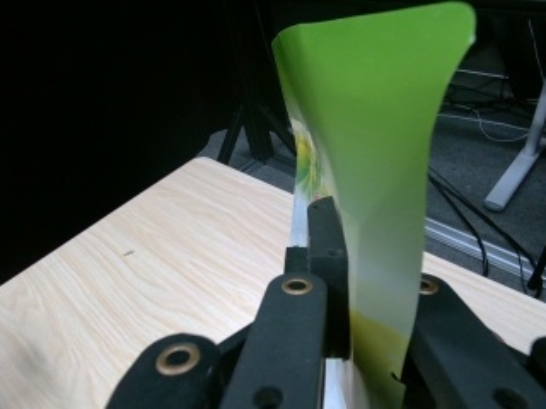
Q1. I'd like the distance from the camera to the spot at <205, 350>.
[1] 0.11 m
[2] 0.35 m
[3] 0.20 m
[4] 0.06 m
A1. 4

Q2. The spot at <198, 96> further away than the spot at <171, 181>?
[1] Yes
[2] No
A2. 1

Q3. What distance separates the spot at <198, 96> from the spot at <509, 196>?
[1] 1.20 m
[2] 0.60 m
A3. 1

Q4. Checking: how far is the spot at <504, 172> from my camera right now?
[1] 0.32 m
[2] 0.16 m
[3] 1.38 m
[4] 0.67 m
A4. 3

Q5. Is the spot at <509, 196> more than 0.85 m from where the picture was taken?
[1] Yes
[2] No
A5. 1

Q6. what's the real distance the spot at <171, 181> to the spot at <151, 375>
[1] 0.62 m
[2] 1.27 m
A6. 1

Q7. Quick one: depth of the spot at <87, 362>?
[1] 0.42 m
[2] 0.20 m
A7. 1

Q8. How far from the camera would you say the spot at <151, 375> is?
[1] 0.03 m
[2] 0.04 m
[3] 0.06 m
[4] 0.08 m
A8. 3

